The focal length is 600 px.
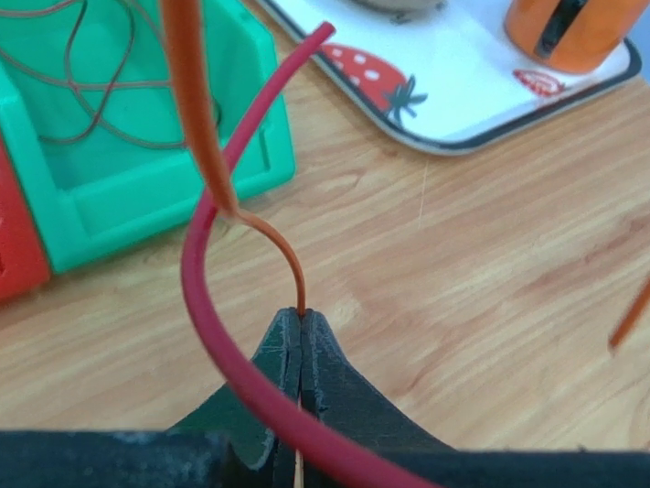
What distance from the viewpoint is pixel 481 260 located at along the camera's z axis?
1.061ft

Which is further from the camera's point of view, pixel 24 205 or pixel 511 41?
pixel 511 41

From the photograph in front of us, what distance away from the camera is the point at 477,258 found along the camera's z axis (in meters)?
0.324

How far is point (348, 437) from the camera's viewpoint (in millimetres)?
75

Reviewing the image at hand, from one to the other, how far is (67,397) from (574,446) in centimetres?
22.0

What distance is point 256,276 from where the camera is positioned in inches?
11.07

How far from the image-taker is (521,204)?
1.175 feet

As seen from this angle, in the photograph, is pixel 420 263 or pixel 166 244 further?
pixel 420 263

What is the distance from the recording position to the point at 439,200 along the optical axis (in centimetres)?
34.3

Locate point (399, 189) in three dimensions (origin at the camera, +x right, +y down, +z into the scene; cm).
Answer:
(4.2, -3.0, 34.0)

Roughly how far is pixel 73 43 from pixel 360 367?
0.248 metres

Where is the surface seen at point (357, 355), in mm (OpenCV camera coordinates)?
(15, 51, 270)

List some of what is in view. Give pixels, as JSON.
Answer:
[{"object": "orange cable", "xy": [184, 58]}]

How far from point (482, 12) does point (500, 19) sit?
0.016 metres

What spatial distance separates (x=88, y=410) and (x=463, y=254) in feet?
0.660

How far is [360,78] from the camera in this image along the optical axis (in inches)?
15.21

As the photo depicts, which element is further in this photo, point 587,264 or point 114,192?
point 587,264

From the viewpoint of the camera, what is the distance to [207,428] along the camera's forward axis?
0.077m
